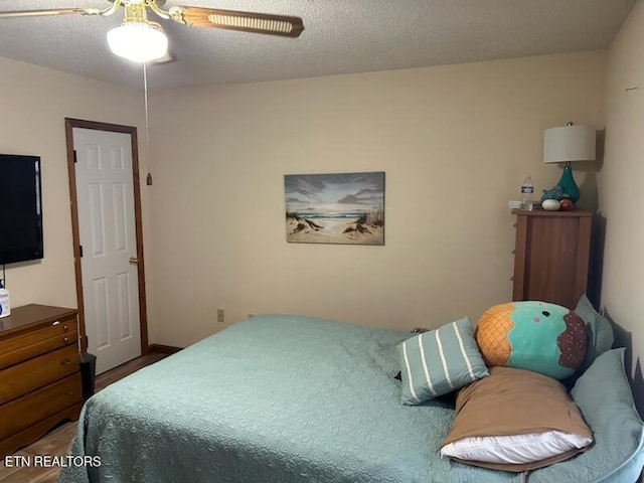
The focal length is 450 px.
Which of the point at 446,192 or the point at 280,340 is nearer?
the point at 280,340

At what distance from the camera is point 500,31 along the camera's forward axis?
8.50 ft

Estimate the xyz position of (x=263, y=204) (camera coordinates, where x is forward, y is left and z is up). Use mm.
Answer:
(3936, 513, 320)

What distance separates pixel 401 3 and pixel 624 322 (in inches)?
72.2

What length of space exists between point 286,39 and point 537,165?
6.27ft

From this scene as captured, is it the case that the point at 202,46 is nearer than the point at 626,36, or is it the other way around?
the point at 626,36

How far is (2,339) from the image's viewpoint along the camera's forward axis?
261 cm

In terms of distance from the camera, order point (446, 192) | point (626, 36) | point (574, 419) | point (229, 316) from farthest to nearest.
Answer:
point (229, 316), point (446, 192), point (626, 36), point (574, 419)

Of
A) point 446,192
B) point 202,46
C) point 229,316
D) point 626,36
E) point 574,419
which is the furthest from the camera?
point 229,316

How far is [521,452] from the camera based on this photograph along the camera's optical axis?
1.45 metres

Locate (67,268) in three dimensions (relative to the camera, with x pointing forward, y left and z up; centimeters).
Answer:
(353, 199, -21)

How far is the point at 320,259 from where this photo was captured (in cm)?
381

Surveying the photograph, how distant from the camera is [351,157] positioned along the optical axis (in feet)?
11.9

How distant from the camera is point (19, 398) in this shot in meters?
2.72

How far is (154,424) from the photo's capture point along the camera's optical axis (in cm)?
188

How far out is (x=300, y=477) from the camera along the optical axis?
1.60 m

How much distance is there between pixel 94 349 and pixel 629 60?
4.20 m

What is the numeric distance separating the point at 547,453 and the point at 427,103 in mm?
2587

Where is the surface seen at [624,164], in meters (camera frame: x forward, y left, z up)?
(2.28, -1.53, 0.39)

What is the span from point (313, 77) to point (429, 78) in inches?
36.2

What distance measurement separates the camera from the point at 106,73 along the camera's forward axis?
3520 mm

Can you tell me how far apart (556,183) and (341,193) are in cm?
156

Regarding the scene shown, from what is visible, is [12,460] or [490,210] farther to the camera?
[490,210]
